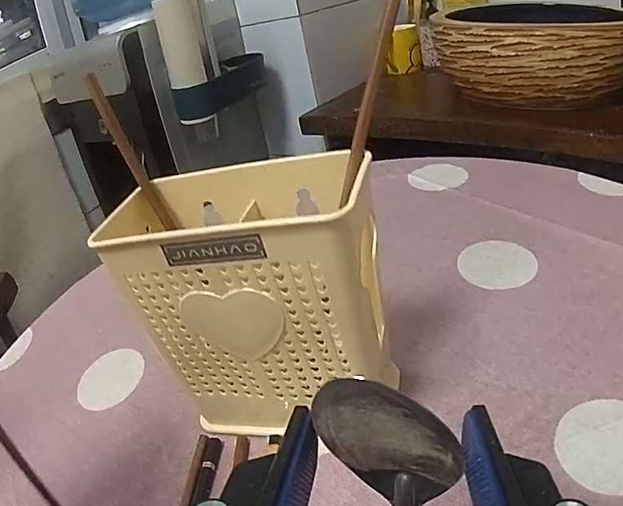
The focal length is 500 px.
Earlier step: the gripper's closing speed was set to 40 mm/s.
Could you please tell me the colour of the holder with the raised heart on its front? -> Pale yellow or cream
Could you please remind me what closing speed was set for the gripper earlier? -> The gripper's closing speed was set to 40 mm/s.
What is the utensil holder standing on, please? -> It is standing on a table covered with a spotted cloth.
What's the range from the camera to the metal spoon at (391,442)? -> 108 mm
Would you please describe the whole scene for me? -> A plastic utensil holder with two sticks in it stands on a table, with more sticks lying in front of it. A gripper at the bottom of the view has a spoon between its fingers. Behind the table are a dark wooden surface with a large textured bowl-like container, a tiled wall and some other household items.
